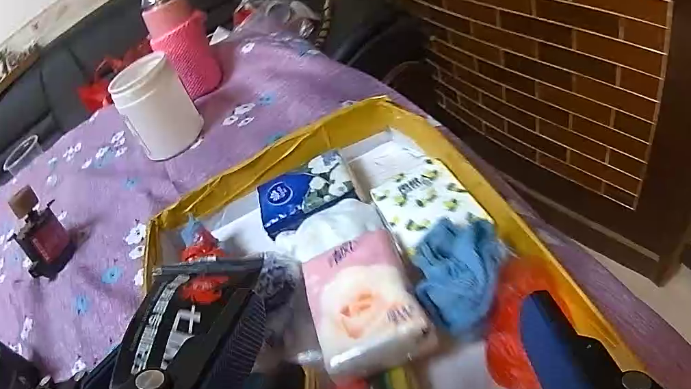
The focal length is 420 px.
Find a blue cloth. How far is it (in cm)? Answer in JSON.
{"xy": [455, 257], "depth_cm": 20.9}
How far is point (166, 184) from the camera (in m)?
0.41
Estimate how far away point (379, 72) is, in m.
1.23
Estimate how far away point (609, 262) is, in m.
1.01
